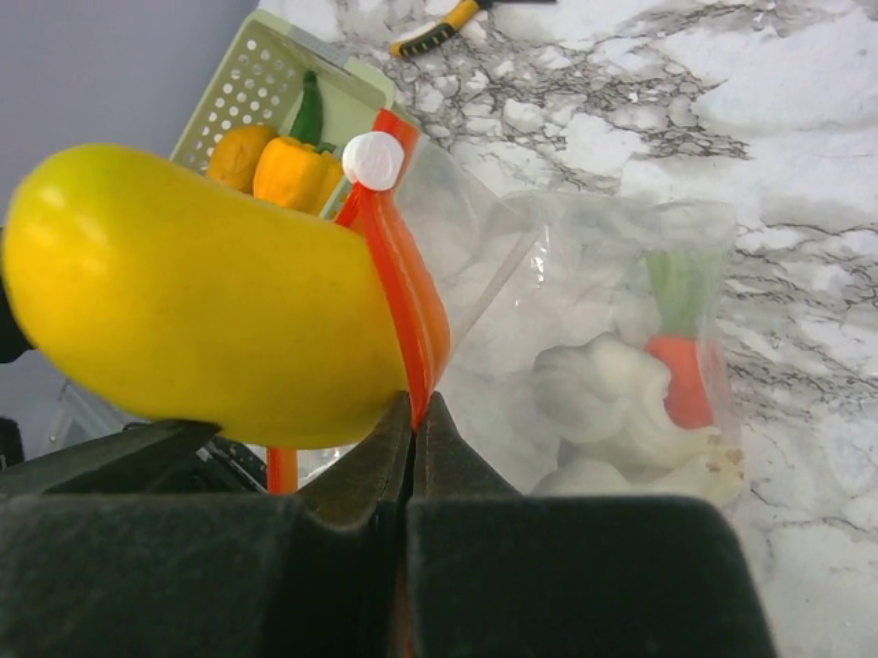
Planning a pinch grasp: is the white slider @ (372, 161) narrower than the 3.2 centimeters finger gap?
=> yes
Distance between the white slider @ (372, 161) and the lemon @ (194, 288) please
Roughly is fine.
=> 6 centimeters or so.
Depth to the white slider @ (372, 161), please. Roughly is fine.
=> Roughly 14 centimeters from the viewpoint.
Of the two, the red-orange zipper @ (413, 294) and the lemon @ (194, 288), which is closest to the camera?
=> I'd say the lemon.
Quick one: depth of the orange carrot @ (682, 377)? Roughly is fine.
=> Estimated at 32 centimeters.
